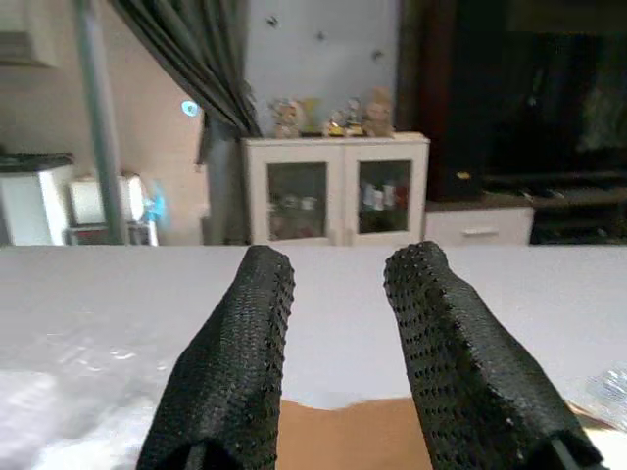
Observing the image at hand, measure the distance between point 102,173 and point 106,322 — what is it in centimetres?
127.8

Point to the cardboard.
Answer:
(342,431)

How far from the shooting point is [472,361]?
0.06 meters

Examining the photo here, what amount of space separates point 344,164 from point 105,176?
3.135 feet

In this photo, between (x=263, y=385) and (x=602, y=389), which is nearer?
(x=263, y=385)

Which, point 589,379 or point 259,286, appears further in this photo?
point 589,379

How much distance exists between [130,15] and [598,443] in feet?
5.32

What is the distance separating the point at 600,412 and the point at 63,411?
0.42m

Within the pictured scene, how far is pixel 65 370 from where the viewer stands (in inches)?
14.88

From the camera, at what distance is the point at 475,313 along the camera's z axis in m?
0.07

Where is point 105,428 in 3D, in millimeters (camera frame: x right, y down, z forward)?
(-136, 131, 256)

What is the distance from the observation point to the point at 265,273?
0.277 feet

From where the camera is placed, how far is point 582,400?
32.9cm

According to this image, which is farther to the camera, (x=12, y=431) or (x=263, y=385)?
(x=12, y=431)

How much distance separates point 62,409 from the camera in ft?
1.08

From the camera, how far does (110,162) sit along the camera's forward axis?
1.56 meters

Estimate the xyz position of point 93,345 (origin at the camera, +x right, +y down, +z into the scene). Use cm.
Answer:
(-23.7, 12.6, 42.3)

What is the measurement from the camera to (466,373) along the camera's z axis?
6.1 cm
